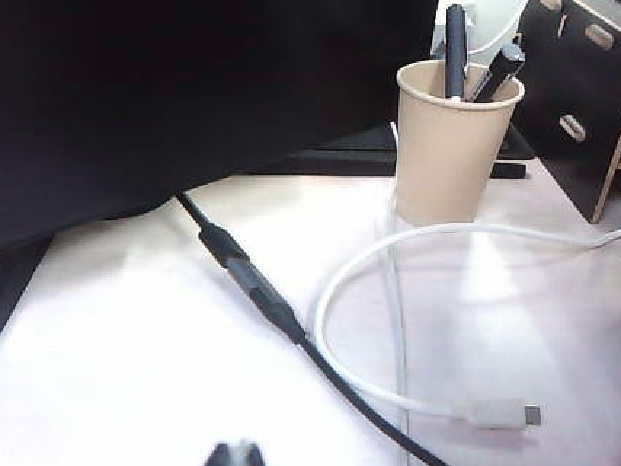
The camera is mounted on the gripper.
How far back from the lens is the surface at (383, 156)?
0.486 m.
how far is it the surface at (277, 208) to the surface at (457, 243)
0.120 m.
Give the depth of the surface at (301, 297) relative to the camera.
0.367 m.
How far is the surface at (83, 299) from where the picture was taken?
0.354 m.
